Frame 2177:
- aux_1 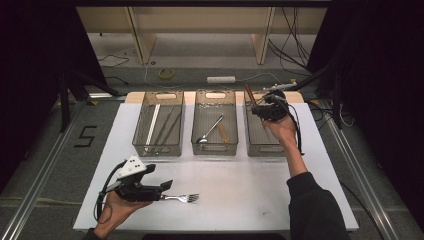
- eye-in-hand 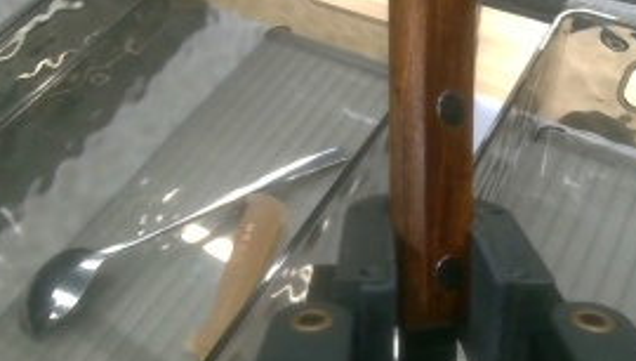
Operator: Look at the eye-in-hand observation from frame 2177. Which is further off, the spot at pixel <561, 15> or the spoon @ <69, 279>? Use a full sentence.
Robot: Of the two, the spot at pixel <561, 15> and the spoon @ <69, 279>, the farther is the spoon @ <69, 279>.
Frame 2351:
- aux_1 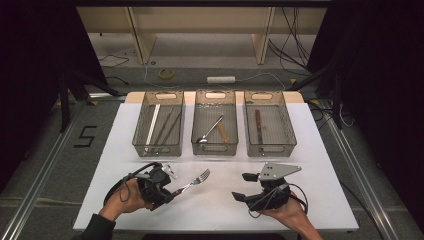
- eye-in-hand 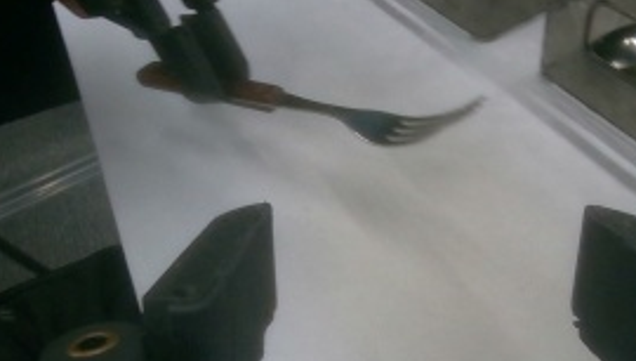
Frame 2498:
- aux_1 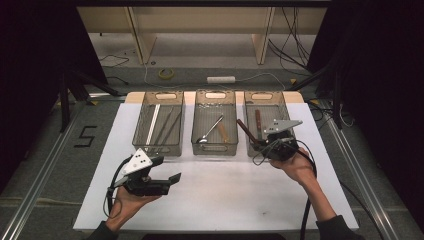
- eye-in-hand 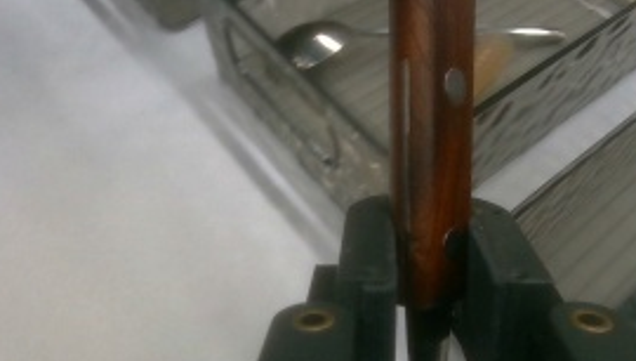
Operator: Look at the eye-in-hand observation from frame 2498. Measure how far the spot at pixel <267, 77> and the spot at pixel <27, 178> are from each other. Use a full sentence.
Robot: The 3D distance between the spot at pixel <267, 77> and the spot at pixel <27, 178> comes to 0.133 m.
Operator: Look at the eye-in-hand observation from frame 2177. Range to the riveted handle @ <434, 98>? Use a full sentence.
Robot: The riveted handle @ <434, 98> appears at a camera distance of 0.081 m.
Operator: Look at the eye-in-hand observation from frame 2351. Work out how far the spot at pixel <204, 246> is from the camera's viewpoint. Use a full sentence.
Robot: Looking through the camera, the spot at pixel <204, 246> is about 0.085 m away.
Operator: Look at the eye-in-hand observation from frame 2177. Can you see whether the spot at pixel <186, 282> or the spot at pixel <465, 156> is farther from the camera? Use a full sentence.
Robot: Of the pair the spot at pixel <186, 282> and the spot at pixel <465, 156>, the one farther out is the spot at pixel <186, 282>.
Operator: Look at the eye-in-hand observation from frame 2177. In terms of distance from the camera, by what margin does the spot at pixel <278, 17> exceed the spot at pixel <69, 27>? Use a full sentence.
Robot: Along the viewing axis, the spot at pixel <278, 17> lies beyond the spot at pixel <69, 27> by 0.052 m.
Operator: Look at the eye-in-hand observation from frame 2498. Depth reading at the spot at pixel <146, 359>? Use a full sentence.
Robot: The camera's distance to the spot at pixel <146, 359> comes out to 0.216 m.
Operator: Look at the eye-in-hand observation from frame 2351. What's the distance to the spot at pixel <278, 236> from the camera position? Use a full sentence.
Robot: The spot at pixel <278, 236> appears at a camera distance of 0.249 m.
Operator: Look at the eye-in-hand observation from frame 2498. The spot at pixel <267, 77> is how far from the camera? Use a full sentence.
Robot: Looking through the camera, the spot at pixel <267, 77> is about 0.231 m away.
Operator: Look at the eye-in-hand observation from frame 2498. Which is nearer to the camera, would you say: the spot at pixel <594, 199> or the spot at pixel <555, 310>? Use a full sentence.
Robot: Of the spot at pixel <594, 199> and the spot at pixel <555, 310>, nearest the camera position is the spot at pixel <555, 310>.
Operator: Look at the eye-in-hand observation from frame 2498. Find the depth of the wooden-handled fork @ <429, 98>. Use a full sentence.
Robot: The depth of the wooden-handled fork @ <429, 98> is 0.080 m.
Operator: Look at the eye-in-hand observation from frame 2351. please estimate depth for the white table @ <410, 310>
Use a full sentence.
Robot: Along the camera's viewing axis, the white table @ <410, 310> is 0.208 m out.
